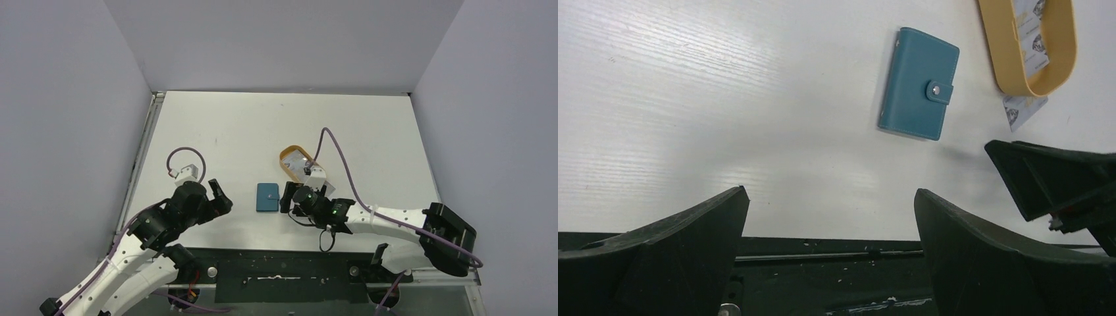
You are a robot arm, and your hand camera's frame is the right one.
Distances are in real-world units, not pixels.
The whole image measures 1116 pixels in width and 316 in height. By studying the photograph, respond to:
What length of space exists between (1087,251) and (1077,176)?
0.49m

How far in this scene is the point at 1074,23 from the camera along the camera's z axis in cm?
34.5

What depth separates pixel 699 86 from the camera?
0.23 m

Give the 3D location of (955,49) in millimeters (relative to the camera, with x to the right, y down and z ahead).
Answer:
(124, -120, 306)

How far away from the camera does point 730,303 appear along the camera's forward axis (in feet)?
0.89

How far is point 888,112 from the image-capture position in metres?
0.29

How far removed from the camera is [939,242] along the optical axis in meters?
0.11

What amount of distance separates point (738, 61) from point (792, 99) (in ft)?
0.18

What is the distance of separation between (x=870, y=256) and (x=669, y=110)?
26.2cm

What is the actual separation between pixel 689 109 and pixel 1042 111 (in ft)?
1.52

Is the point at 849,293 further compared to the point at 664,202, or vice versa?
the point at 849,293

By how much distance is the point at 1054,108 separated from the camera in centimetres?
43.2

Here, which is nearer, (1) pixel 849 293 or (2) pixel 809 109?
(2) pixel 809 109

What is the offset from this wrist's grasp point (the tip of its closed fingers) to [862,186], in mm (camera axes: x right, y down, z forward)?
(28, 12, 168)

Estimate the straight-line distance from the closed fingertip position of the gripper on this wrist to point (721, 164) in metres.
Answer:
0.14

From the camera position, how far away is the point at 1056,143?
45.2cm

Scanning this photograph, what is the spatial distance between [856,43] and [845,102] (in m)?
0.06

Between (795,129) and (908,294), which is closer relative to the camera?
(795,129)

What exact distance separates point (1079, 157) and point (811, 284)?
10.89 inches

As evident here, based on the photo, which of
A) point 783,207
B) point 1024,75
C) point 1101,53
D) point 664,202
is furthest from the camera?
point 1101,53

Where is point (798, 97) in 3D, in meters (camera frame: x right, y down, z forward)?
(-0.039, -0.060, 0.269)

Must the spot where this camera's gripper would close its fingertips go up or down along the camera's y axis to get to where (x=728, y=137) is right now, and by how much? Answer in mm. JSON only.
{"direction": "up", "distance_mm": 38}

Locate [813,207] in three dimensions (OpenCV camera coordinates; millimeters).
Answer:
(-29, 48, 298)

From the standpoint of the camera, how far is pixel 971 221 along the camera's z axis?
0.315 feet

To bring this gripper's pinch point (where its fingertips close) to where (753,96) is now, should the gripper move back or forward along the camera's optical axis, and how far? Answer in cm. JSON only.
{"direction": "forward", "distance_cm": 10.3}

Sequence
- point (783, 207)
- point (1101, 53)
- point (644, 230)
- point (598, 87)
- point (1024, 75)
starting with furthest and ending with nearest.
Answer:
point (1101, 53), point (1024, 75), point (783, 207), point (598, 87), point (644, 230)

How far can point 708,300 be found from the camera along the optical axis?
0.11m
